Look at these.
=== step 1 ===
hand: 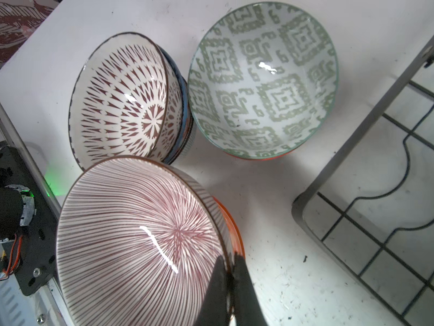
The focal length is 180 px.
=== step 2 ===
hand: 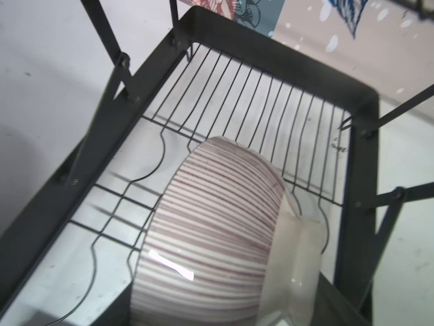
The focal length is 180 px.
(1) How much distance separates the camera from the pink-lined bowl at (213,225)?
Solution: 66 mm
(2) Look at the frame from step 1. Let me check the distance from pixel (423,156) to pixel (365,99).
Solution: 71 mm
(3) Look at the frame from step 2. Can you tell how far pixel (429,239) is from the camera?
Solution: 241 mm
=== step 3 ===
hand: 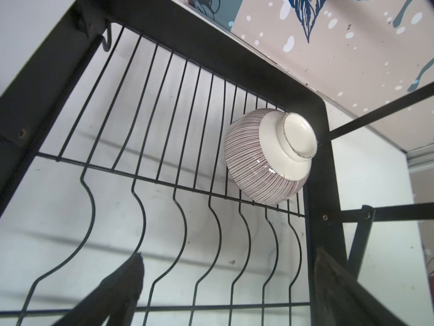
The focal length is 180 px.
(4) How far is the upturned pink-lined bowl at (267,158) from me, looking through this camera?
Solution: 194 mm
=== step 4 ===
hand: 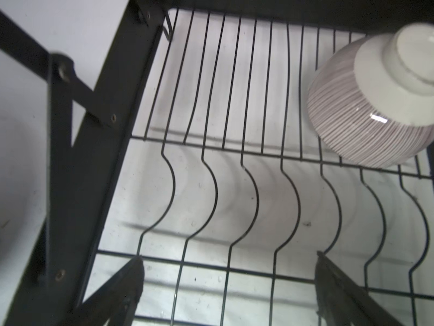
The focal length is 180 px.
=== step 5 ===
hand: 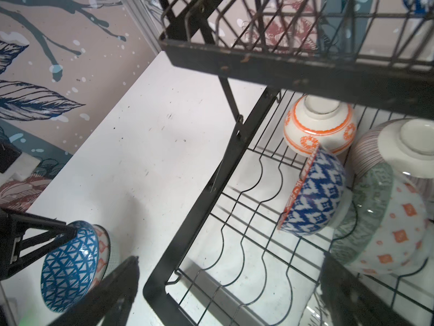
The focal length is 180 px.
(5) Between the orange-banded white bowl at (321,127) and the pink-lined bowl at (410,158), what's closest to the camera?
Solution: The pink-lined bowl
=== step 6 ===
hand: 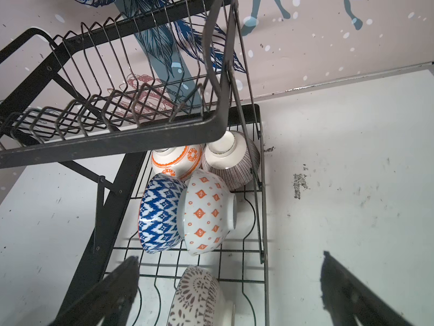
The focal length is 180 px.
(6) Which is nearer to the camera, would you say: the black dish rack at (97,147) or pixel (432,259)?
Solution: The black dish rack at (97,147)
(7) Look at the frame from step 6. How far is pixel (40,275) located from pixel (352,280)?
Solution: 561 mm
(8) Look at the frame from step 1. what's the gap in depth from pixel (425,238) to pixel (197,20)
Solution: 114 mm
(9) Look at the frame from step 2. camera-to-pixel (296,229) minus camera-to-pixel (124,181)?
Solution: -151 mm
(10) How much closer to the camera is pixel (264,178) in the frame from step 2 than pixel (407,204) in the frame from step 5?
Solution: 61 mm
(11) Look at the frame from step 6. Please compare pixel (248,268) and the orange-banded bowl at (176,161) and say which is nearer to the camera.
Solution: Pixel (248,268)
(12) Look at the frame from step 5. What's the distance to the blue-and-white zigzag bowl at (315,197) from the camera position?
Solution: 178 mm
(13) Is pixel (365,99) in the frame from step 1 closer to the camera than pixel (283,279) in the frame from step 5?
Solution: Yes
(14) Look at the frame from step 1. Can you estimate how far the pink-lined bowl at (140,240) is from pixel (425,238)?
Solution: 241 mm
